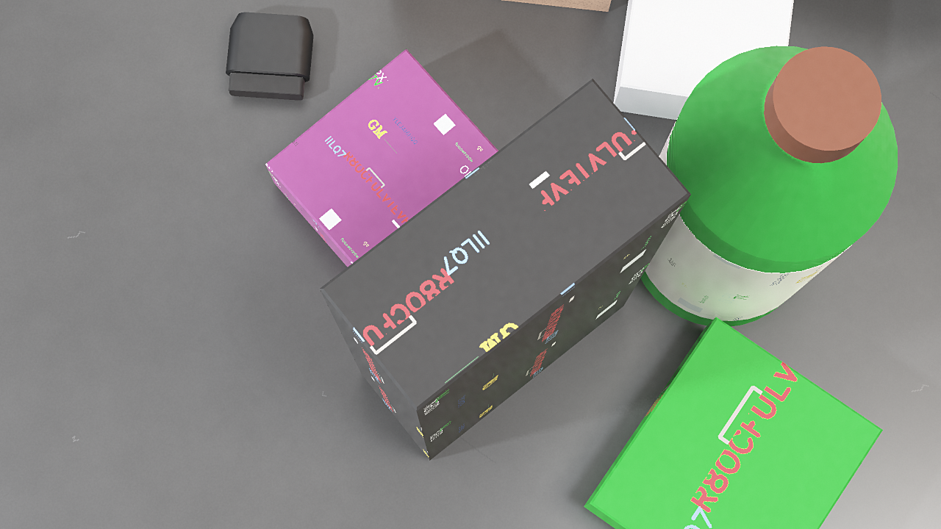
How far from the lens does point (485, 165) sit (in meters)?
0.418

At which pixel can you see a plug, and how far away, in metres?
[269, 56], 0.599 metres

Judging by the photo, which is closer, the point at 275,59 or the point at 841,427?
the point at 841,427

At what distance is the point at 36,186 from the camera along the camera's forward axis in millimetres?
600

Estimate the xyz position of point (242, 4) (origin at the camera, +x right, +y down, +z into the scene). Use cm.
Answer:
(-9.2, -10.5, 61.6)

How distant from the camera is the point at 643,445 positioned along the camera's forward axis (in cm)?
55.3

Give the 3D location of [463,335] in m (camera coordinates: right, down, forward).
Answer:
(-0.002, 0.019, 0.409)

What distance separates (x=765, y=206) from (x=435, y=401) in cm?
11.7

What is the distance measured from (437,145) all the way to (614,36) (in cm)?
9.4

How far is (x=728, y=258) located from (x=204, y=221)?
21.9 centimetres

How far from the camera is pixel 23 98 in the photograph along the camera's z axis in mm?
607

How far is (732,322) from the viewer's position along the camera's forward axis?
1.901 ft

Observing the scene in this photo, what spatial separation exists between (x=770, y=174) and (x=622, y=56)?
16.4 centimetres

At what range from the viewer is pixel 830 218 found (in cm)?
45.6

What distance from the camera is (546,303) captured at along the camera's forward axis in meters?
0.410

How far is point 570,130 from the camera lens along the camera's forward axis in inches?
16.54

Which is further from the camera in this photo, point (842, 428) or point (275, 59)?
point (275, 59)
